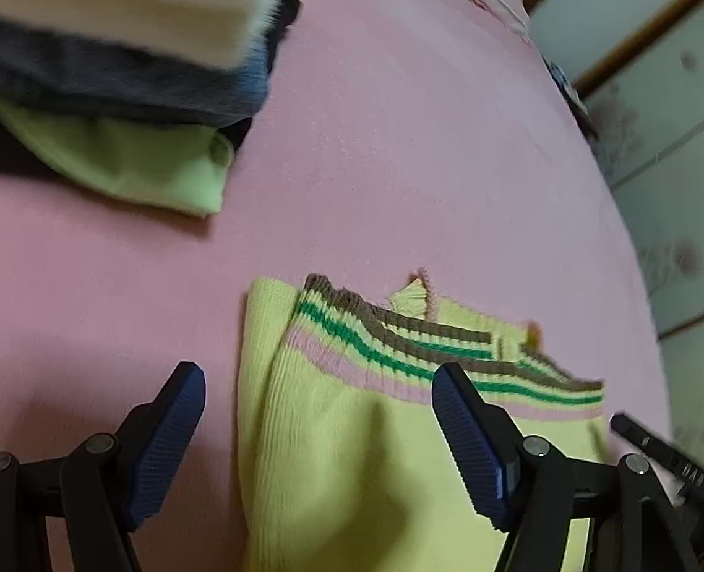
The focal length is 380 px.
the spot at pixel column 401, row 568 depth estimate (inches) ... 5.0
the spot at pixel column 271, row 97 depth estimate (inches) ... 8.6
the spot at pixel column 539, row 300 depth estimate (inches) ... 11.9
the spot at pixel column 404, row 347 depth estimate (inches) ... 7.2
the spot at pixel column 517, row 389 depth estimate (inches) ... 9.0
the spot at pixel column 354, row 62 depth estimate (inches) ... 11.8
